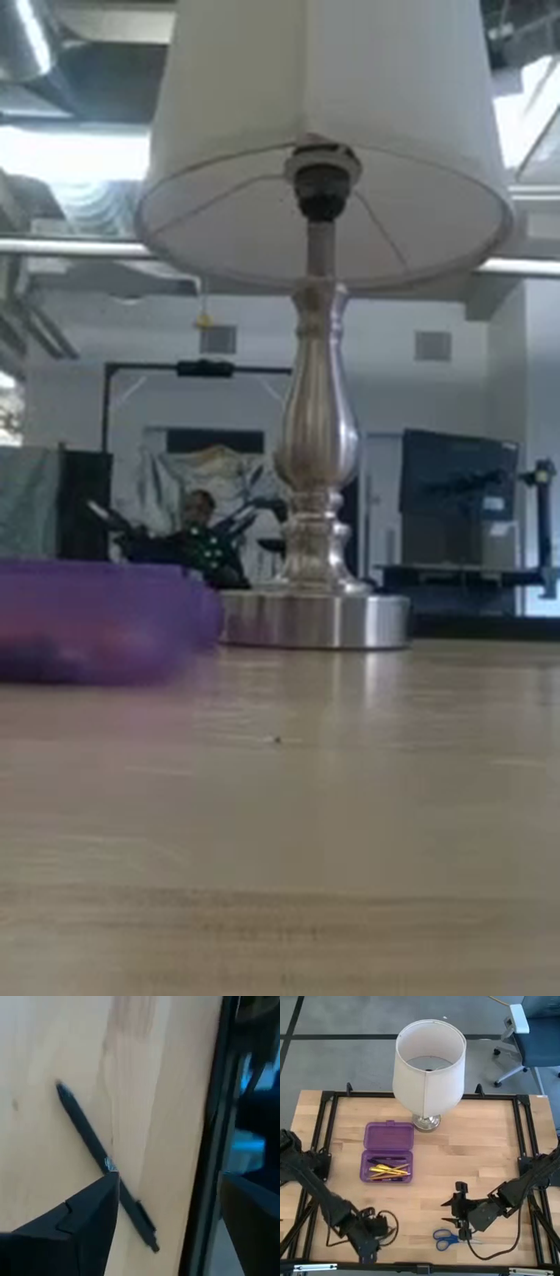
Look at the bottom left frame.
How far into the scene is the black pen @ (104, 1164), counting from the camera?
approximately 187 millimetres
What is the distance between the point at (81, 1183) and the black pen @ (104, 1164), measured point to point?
approximately 22 millimetres
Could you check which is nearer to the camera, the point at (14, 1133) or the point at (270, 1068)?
the point at (14, 1133)
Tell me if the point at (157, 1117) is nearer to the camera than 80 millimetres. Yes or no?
no
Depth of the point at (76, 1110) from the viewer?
approximately 179 millimetres
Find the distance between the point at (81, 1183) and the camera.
approximately 183 millimetres
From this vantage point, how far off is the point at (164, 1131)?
approximately 206 millimetres
